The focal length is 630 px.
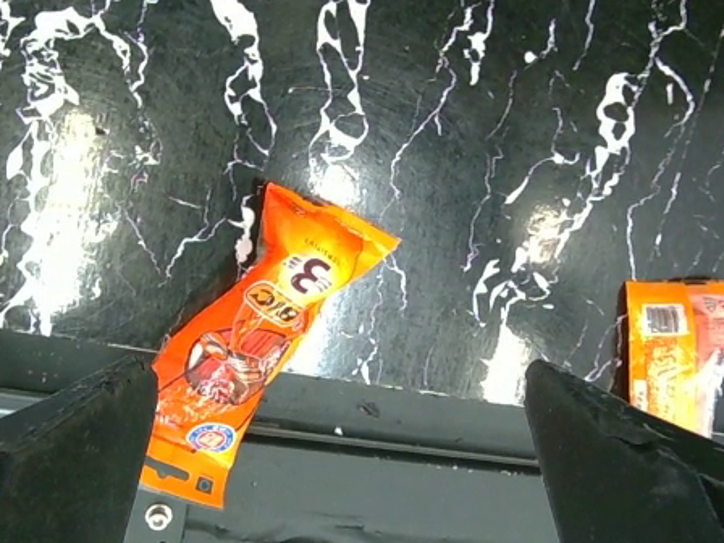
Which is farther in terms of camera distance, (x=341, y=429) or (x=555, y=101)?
(x=341, y=429)

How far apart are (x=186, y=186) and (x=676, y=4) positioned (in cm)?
28.9

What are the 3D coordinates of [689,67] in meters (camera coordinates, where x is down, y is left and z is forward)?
(-0.118, -0.189, 0.368)

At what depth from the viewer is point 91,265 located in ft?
1.034

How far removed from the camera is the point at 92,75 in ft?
0.984

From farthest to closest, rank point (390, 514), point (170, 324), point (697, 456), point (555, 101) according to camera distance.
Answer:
point (390, 514), point (555, 101), point (170, 324), point (697, 456)

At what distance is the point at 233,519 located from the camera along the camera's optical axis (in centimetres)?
35.4

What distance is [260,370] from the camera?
0.316 meters

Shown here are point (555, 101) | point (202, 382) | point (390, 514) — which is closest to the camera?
point (202, 382)

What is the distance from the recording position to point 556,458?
0.424 feet

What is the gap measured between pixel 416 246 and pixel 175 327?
0.450 feet

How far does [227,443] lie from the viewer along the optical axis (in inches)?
12.83

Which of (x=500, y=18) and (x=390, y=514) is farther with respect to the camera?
(x=390, y=514)

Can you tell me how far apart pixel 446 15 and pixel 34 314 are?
0.261 metres

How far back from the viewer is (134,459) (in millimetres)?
131

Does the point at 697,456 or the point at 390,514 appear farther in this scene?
the point at 390,514

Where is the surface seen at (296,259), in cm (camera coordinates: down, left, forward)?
(-0.5, 3.1, 29.8)

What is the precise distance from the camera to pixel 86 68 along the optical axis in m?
0.299

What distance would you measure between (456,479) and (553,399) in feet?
0.890

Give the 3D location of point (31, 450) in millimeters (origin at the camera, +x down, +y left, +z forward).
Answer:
(25, 47, 87)

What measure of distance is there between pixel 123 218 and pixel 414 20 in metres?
0.180

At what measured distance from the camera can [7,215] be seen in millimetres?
303

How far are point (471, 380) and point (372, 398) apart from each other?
0.196 ft
